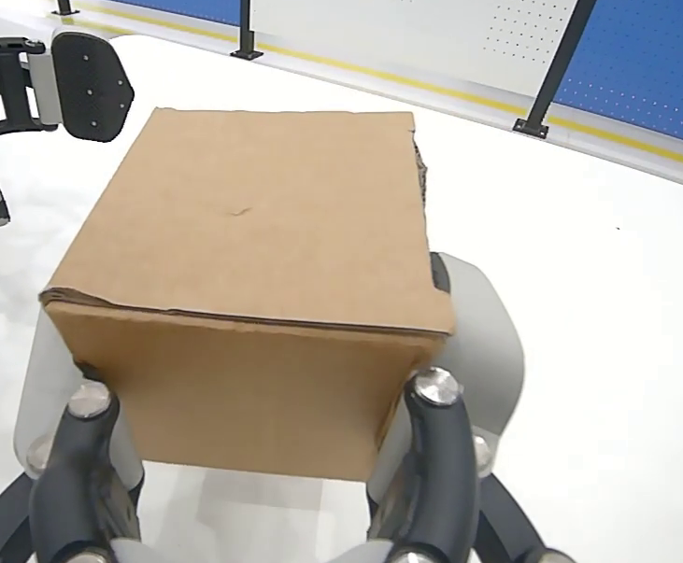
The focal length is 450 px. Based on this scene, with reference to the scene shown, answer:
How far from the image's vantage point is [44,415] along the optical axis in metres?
0.085

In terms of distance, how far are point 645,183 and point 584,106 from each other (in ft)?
5.854

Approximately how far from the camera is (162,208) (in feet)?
0.340

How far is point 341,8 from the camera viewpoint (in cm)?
201.0

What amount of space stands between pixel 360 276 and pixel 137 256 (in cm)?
4.7

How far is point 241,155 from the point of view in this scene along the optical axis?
12.0cm

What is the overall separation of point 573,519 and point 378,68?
2.265 meters

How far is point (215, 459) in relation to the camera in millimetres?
119

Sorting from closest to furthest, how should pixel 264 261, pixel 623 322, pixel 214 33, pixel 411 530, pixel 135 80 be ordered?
pixel 411 530 → pixel 264 261 → pixel 623 322 → pixel 135 80 → pixel 214 33

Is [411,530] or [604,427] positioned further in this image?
[604,427]

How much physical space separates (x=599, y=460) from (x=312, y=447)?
0.186 meters

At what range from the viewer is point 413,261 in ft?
0.327

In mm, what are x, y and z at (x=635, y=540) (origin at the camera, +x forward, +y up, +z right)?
(215, -113, 127)

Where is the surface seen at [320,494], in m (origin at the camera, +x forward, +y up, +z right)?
(0.200, -0.094, -0.011)

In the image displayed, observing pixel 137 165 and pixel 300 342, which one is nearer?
pixel 300 342

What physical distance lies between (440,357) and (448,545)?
0.120 feet

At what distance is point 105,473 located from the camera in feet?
0.254

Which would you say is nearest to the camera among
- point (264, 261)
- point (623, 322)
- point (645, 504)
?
point (264, 261)

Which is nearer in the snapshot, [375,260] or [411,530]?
[411,530]

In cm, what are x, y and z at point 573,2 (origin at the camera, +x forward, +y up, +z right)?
(176.2, 103.9, 87.4)

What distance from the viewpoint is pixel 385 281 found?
3.73 inches

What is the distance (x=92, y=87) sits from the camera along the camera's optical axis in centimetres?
22.4

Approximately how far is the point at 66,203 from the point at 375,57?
212.4 cm
